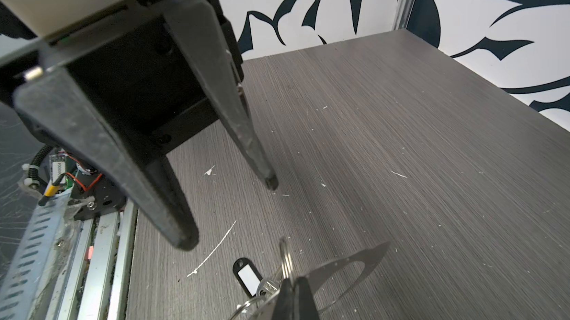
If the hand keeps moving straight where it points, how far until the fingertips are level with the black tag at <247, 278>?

Still 0.115 m.

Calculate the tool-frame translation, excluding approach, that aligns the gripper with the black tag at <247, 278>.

The gripper should go 0.059 m to the left and 0.145 m down.

